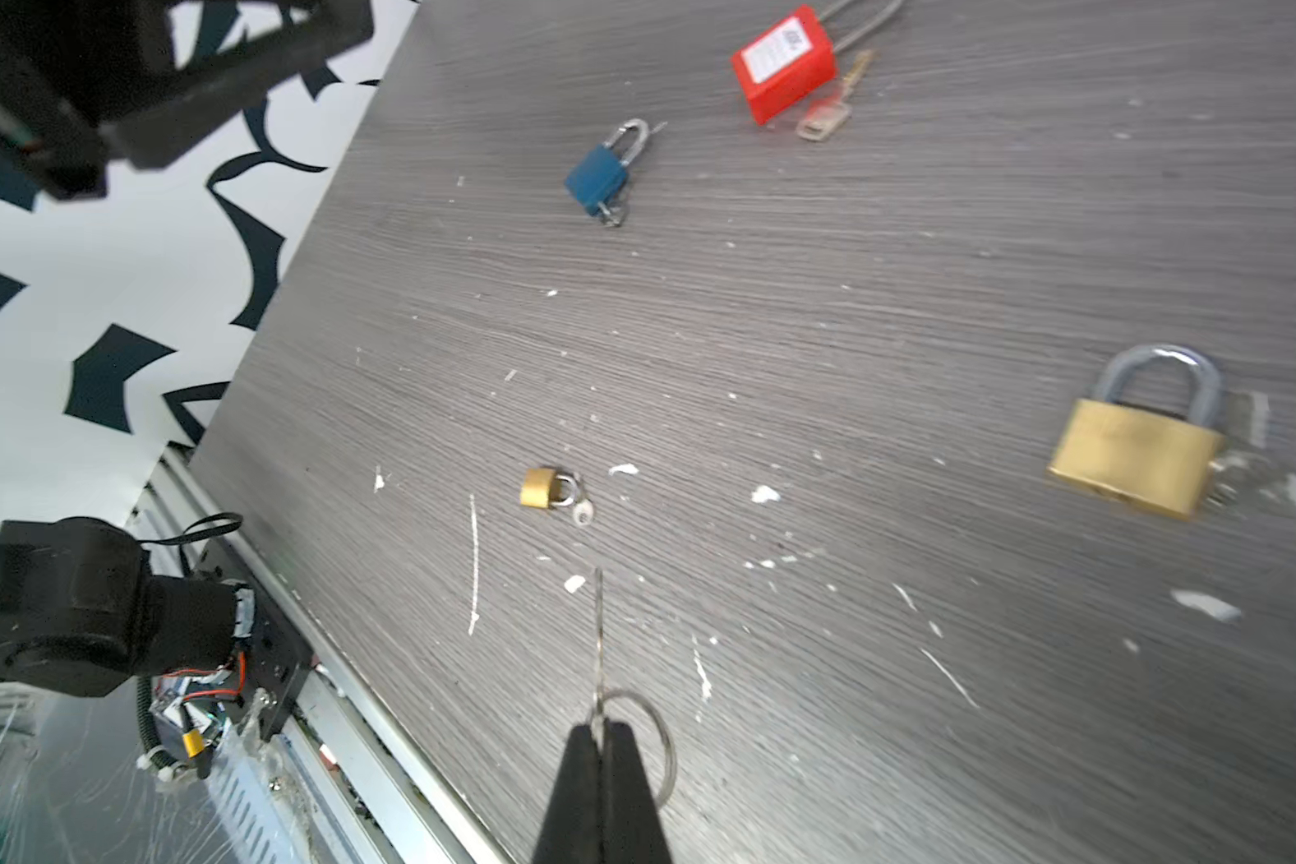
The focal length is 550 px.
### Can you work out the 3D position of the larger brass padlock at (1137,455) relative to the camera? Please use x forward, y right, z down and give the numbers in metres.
(0.176, 0.172, 0.006)

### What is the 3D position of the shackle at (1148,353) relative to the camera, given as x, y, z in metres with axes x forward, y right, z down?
(0.186, 0.185, -0.026)

